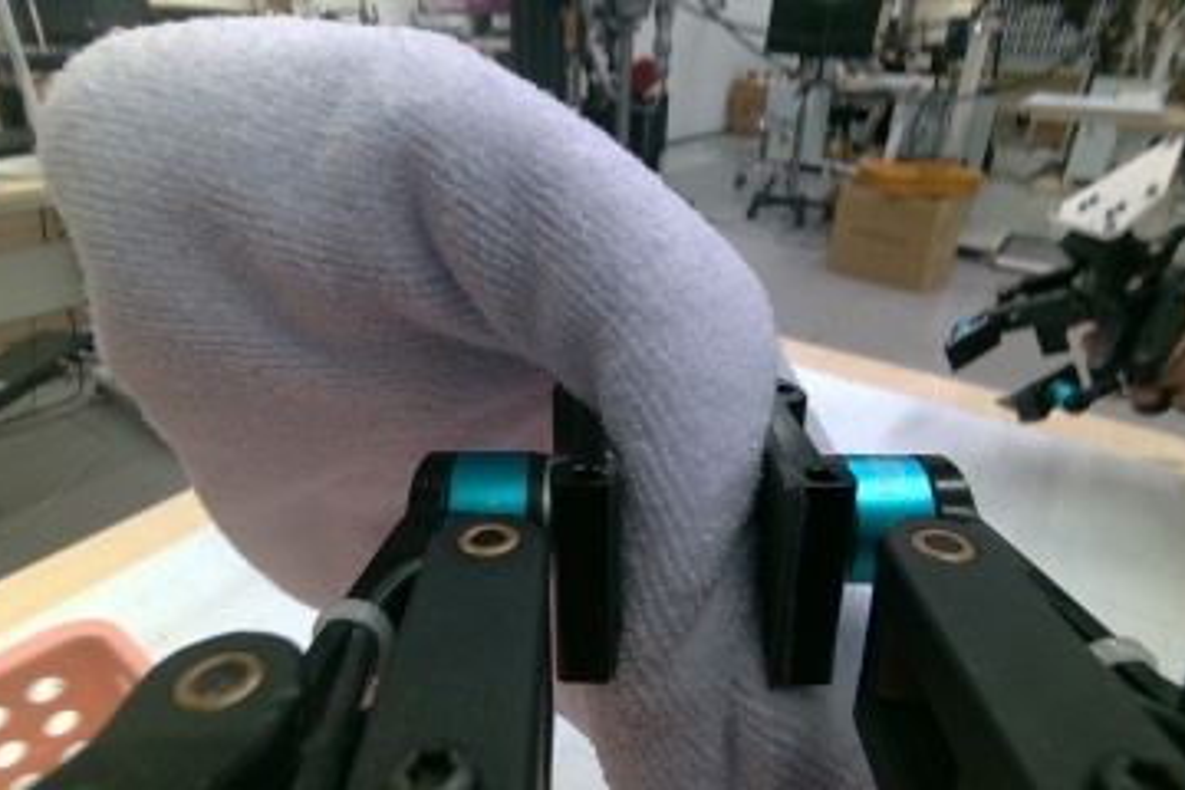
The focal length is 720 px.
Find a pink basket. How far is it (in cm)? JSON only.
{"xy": [14, 715], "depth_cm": 23.1}
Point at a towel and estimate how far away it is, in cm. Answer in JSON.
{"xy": [383, 251], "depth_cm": 8.3}
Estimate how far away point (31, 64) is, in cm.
137.2
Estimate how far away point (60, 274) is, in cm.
165.3
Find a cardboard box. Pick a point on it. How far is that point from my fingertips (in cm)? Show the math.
Where the fingertips would meet: pixel (663, 442), depth ≈ 11.4 cm
Cardboard box: pixel (896, 232), depth ≈ 274.8 cm
Forward = object depth − fingertip depth = 274.8 − 11.4 = 263.4 cm
Right of the fingertips ≈ 112.3 cm
Down from the fingertips ≈ -63.6 cm
Total distance = √(forward² + right² + down²) = √(263.4² + 112.3² + (-63.6)²) = 293.3 cm
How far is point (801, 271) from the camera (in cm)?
298.9
